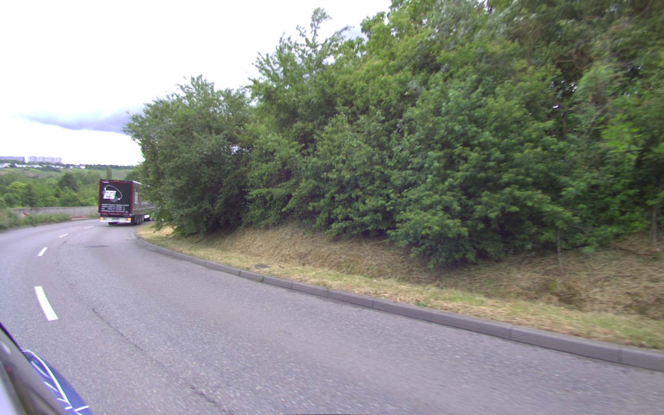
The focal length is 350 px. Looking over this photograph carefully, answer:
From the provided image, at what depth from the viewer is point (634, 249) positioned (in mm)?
5185

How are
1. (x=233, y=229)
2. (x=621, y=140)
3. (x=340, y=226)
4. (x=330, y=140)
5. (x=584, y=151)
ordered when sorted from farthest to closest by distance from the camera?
(x=233, y=229) → (x=330, y=140) → (x=340, y=226) → (x=584, y=151) → (x=621, y=140)

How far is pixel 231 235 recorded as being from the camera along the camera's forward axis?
43.6 ft

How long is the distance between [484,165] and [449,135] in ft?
2.76

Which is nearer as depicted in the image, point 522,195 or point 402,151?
point 522,195

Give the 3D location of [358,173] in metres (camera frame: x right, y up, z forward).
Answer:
(0.71, 0.73, 7.86)

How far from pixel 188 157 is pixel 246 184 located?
233cm

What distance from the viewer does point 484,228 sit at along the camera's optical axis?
19.1 ft

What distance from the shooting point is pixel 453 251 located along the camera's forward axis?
6202 mm

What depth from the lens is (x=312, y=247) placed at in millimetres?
9342

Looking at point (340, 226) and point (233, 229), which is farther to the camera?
point (233, 229)

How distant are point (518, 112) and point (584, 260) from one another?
2546 millimetres

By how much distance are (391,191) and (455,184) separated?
5.65 feet

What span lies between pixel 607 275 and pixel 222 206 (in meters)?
10.9

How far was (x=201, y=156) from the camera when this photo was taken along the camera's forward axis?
1162 cm

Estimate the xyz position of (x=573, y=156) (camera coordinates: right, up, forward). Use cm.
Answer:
(460, 90, 643)

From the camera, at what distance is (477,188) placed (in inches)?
240

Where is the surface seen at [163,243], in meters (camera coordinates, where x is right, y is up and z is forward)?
(-6.84, -1.53, 14.47)

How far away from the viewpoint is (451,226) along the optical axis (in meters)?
5.79

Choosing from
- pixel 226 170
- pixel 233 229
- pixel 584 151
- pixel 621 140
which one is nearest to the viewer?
pixel 621 140

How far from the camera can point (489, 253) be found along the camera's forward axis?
6380 millimetres

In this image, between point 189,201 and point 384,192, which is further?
point 189,201

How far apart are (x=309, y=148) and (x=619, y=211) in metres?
7.21
